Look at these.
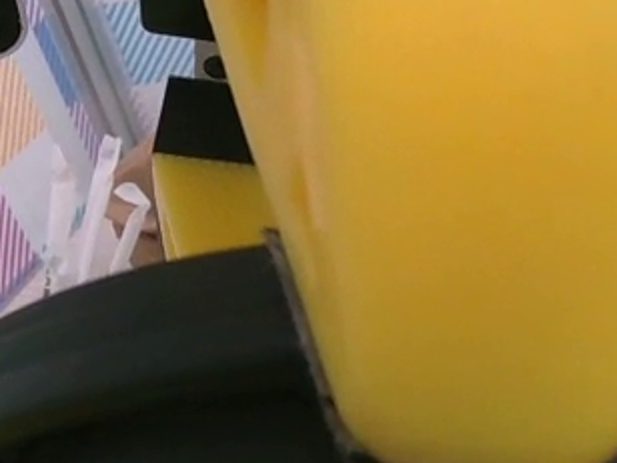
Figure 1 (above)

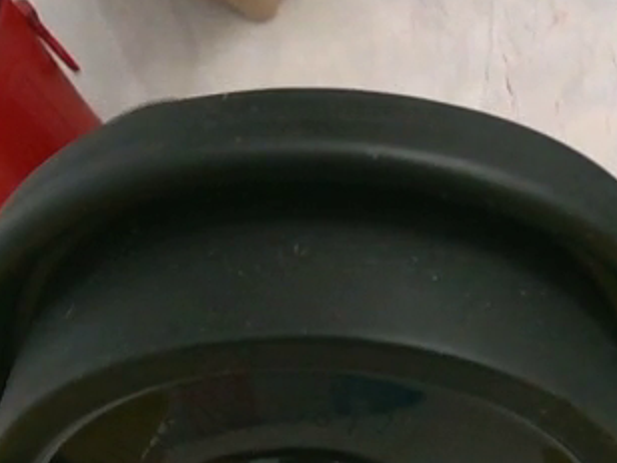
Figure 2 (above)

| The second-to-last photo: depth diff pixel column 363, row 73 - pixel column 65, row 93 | -76 cm |
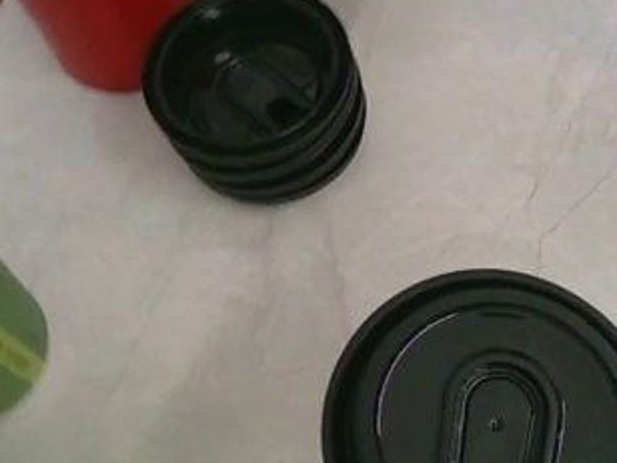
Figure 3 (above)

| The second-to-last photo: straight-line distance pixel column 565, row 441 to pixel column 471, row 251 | 2 cm |
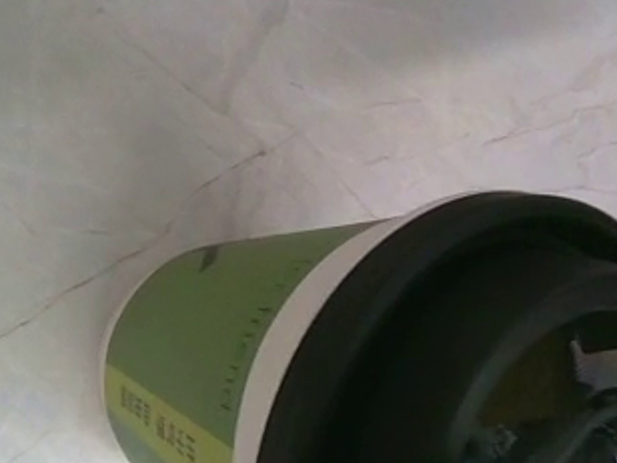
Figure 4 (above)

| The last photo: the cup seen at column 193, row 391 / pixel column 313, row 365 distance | 4 cm |
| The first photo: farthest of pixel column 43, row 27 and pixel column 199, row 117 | pixel column 43, row 27 |
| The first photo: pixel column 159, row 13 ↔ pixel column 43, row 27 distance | 71 cm |
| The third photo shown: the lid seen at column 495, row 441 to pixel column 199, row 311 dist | 18 cm |
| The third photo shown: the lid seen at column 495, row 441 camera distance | 20 cm |
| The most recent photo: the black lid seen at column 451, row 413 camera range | 9 cm |
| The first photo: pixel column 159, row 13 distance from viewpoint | 12 cm |
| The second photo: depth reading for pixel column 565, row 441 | 7 cm |
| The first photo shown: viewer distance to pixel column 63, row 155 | 79 cm |
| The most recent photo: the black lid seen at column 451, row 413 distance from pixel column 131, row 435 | 10 cm |
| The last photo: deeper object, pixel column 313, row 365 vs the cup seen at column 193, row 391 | the cup seen at column 193, row 391 |
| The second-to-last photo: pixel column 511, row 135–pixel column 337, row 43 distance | 10 cm |
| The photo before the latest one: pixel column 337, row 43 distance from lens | 33 cm |
